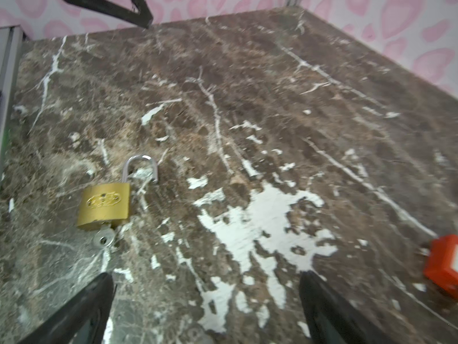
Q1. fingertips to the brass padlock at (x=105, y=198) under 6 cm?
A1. no

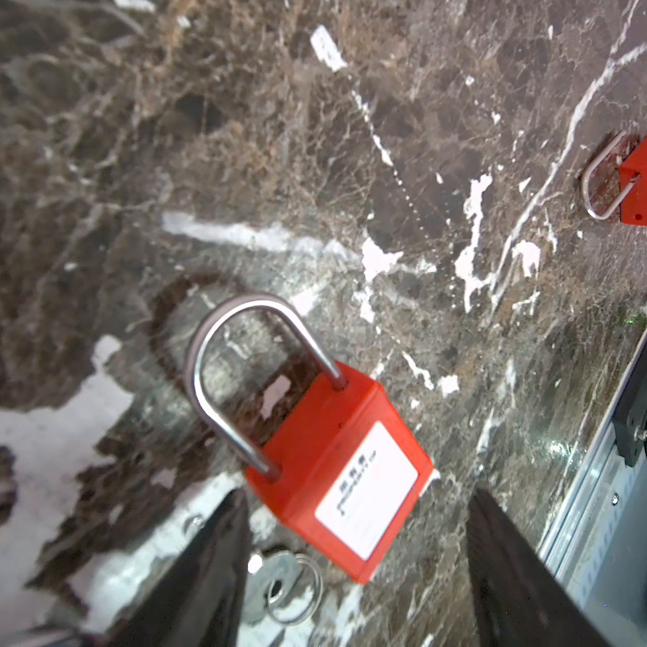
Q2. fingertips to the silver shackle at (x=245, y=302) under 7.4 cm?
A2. yes

